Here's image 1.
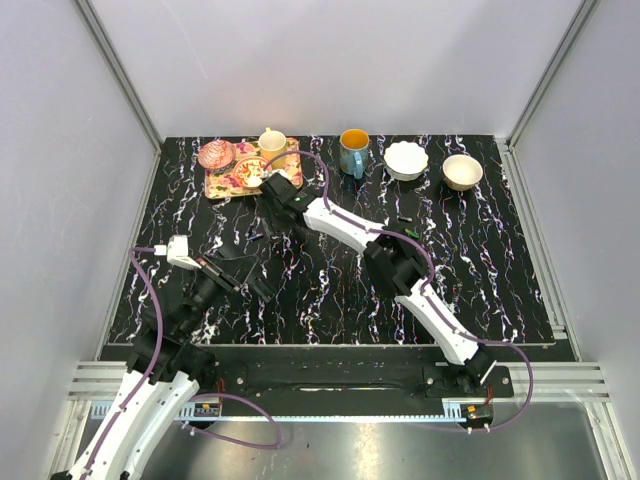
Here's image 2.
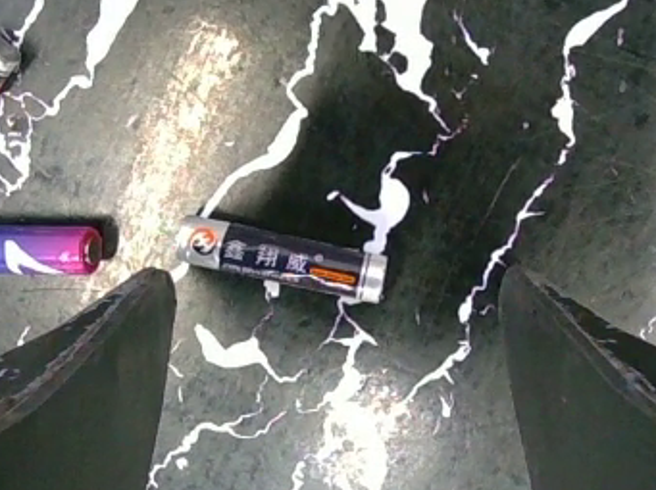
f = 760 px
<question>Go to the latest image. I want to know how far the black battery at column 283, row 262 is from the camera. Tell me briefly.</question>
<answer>15.1 centimeters from the camera.</answer>
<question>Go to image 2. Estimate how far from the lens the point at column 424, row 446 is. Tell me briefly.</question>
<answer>Approximately 16.8 centimeters.</answer>
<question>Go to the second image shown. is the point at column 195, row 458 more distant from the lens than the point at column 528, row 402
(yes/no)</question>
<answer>yes</answer>
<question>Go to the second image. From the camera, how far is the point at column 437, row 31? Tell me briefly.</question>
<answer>Depth: 14.3 centimeters.</answer>
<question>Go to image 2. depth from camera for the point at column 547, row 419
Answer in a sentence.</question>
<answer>It's 11.7 centimeters away.</answer>
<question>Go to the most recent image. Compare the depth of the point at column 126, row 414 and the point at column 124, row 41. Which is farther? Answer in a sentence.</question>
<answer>The point at column 124, row 41 is deeper.</answer>
